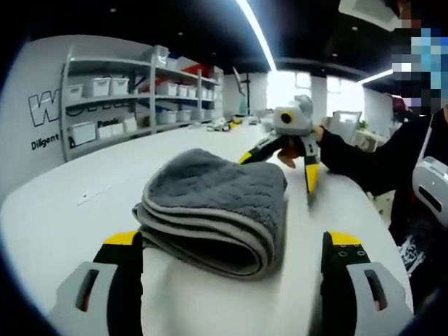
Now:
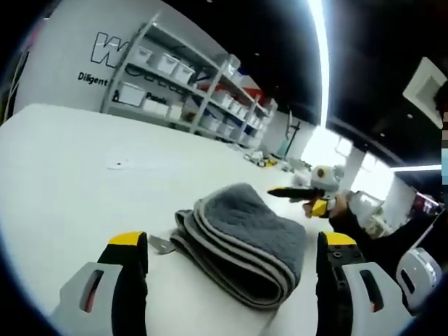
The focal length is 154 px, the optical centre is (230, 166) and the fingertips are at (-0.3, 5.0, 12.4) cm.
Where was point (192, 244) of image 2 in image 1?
[155, 234]
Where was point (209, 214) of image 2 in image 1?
[154, 195]
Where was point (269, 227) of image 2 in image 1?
[226, 180]
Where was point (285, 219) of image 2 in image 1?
[248, 164]
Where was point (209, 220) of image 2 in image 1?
[155, 201]
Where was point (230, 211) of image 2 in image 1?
[179, 182]
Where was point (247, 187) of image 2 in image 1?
[195, 150]
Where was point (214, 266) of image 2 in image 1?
[182, 248]
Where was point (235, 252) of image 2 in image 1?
[185, 223]
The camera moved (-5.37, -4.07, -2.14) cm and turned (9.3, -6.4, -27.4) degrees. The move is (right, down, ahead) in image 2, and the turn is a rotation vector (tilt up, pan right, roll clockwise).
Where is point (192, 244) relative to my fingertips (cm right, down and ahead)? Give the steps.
Same point in image 1: (155, 234)
Lens distortion: too large to triangulate
Depth by eye ≈ 17.0 cm
Right of the camera ≈ -4.8 cm
Down from the camera ≈ 9.6 cm
From the fingertips = (right, down, depth) − fingertips = (-4.8, 9.6, 17.0) − (-0.3, 5.0, 12.4) = (-4.5, 4.6, 4.6) cm
If I closed now, would that point be between the fingertips? no
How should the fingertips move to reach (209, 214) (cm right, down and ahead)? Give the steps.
Same point in image 1: (154, 195)
Lens distortion: too large to triangulate
Depth by eye ≈ 18.5 cm
Right of the camera ≈ -2.6 cm
Down from the camera ≈ 6.0 cm
From the fingertips = (right, down, depth) − fingertips = (-2.6, 6.0, 18.5) − (-0.3, 5.0, 12.4) = (-2.3, 1.0, 6.1) cm
If I closed now, would that point be between the fingertips? no
